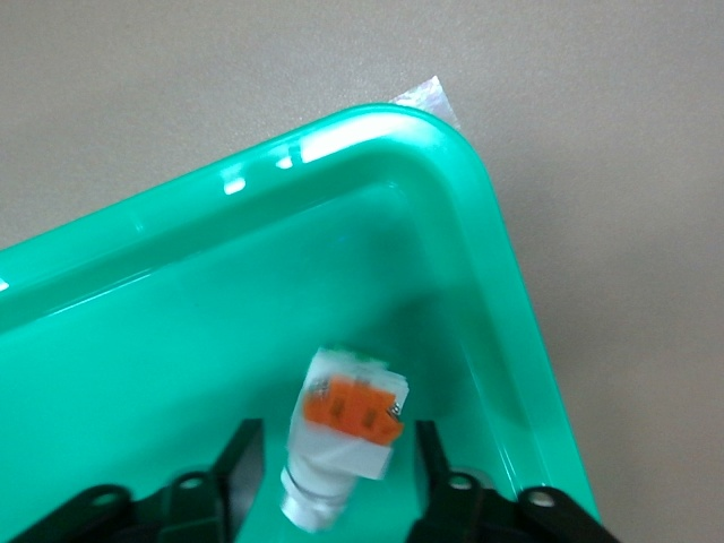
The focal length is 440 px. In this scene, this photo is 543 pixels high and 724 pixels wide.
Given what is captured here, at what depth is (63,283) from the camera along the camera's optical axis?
0.149 metres

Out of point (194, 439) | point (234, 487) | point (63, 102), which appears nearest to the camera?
point (234, 487)

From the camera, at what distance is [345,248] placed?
0.169 meters

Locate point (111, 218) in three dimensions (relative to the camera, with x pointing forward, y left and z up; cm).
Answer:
(13.6, 7.9, 1.8)

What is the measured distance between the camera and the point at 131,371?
176 millimetres

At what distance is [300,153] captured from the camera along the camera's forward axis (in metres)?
0.133

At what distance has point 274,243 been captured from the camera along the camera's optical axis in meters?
0.168

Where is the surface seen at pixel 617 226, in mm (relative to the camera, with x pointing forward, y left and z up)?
(172, -99, 20)

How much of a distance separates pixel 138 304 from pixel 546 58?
180 millimetres

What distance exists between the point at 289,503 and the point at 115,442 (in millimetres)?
80

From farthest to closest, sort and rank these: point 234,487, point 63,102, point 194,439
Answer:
point 194,439 > point 63,102 > point 234,487

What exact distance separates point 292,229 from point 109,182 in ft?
0.231

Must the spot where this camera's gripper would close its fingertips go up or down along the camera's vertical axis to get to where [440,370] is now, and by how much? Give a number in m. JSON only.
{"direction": "up", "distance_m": 0.024}

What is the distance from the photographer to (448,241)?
155 mm

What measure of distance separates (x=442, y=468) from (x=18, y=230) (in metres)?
0.175

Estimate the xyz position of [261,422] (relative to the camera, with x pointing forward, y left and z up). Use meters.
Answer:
(0.155, 0.037, -0.052)

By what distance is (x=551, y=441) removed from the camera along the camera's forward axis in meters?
0.158

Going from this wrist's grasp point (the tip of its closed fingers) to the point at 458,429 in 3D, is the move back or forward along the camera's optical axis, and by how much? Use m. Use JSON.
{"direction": "forward", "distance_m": 0.022}

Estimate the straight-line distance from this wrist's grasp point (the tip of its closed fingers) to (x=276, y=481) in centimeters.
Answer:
4.6

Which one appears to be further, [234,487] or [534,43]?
[534,43]

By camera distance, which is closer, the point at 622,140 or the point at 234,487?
the point at 234,487

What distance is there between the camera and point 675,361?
18.4cm

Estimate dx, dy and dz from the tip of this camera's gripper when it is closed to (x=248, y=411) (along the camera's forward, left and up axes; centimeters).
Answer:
(1.7, 3.8, 0.6)

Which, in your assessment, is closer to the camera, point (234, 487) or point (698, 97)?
point (234, 487)

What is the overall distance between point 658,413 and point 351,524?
0.470ft

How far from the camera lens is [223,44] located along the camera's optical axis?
0.507 ft

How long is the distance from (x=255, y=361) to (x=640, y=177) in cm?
16.8
